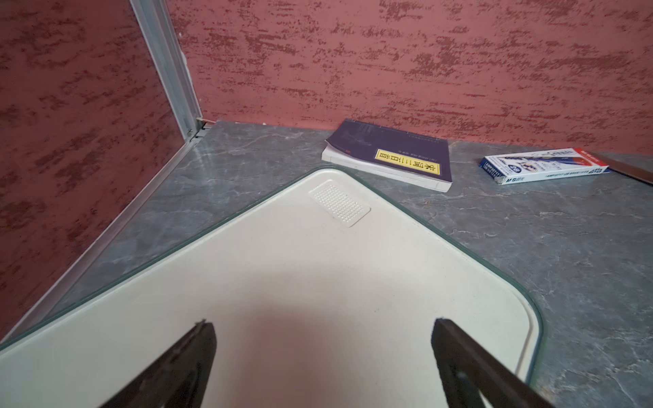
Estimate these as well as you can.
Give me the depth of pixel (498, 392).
6 centimetres.

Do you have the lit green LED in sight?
Nope.

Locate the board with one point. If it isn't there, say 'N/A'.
(317, 247)

